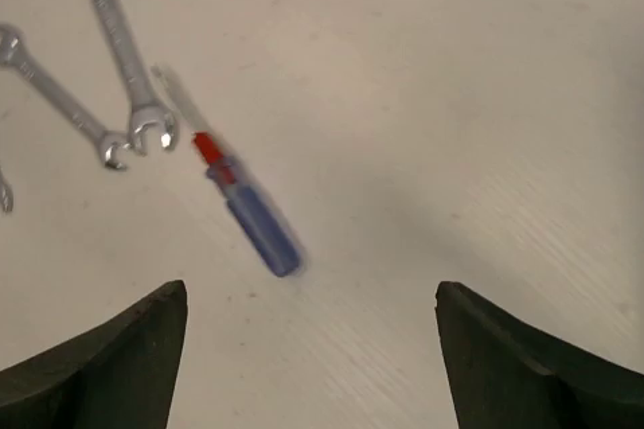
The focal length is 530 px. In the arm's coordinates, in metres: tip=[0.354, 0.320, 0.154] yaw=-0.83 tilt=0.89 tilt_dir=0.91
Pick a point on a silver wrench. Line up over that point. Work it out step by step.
Silver wrench: at (8, 51)
Going straight down, the gripper lands at: (372, 256)
Offset right in the image ≈ -0.259 m
Offset up in the image ≈ 0.147 m
Image right, in the arm's axes = (cos(yaw), sin(yaw)) = (cos(-0.83), sin(-0.83)) = (0.675, -0.738)
Image up, in the arm's axes = (-sin(yaw), cos(yaw)) = (0.738, 0.675)
Move = offset right × image right + offset up × image up = -0.259 × (0.675, -0.738) + 0.147 × (0.738, 0.675) = (-0.066, 0.290) m
Target = tip + move = (0.354, 0.320) + (-0.066, 0.290) = (0.288, 0.610) m
Distance to move = √((-0.066)² + 0.290²) = 0.297 m
Lined up to begin with (within 0.02 m)? 0.297 ≥ 0.02, so no
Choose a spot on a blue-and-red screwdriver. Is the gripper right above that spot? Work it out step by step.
Blue-and-red screwdriver: at (280, 253)
Going straight down, the gripper lands at: (372, 256)
Offset right in the image ≈ -0.054 m
Offset up in the image ≈ 0.003 m
Image right, in the arm's axes = (cos(yaw), sin(yaw)) = (cos(-0.83), sin(-0.83)) = (0.675, -0.738)
Image up, in the arm's axes = (-sin(yaw), cos(yaw)) = (0.738, 0.675)
Move = offset right × image right + offset up × image up = -0.054 × (0.675, -0.738) + 0.003 × (0.738, 0.675) = (-0.034, 0.042) m
Target = tip + move = (0.354, 0.320) + (-0.034, 0.042) = (0.320, 0.362) m
Distance to move = √((-0.034)² + 0.042²) = 0.054 m
Lined up (within 0.02 m)? 0.054 ≥ 0.02, so no
